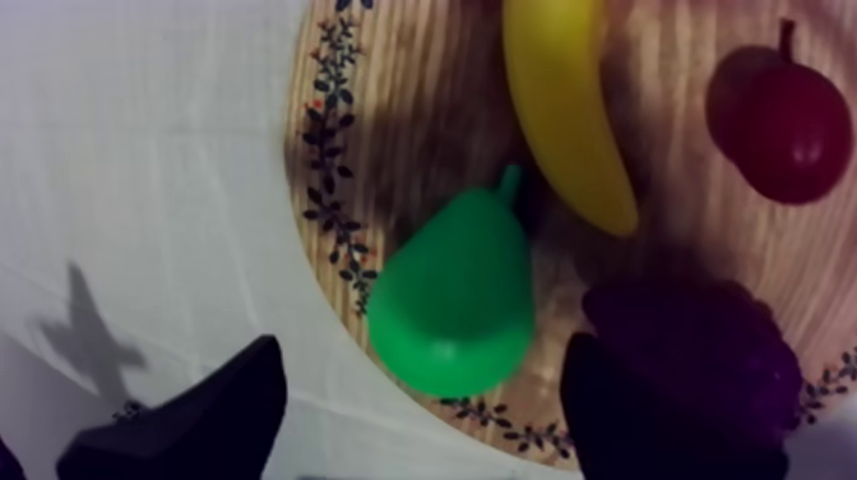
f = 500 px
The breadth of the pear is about 6.3 cm.
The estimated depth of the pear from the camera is 17.3 cm.
